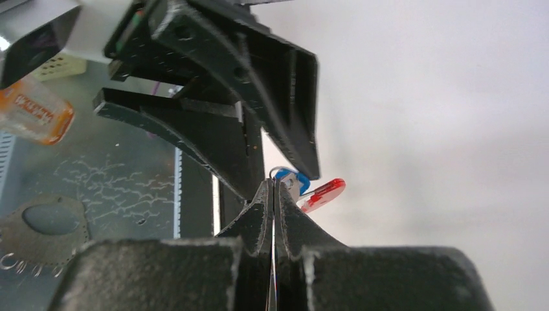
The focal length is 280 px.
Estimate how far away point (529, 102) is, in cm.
52.0
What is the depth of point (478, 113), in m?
0.520
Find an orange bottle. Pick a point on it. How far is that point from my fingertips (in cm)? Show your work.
Where the fingertips would meet: at (273, 187), depth ~ 14.9 cm
Orange bottle: at (37, 115), depth ~ 48.0 cm
Forward = object depth - fingertip depth = 48.0 - 14.9 = 33.1 cm
Right of the fingertips ~ -41.5 cm
Down from the fingertips ~ -8.7 cm
Total distance = sqrt(forward**2 + right**2 + down**2) = sqrt(33.1**2 + (-41.5)**2 + (-8.7)**2) = 53.8 cm
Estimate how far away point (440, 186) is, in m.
0.478
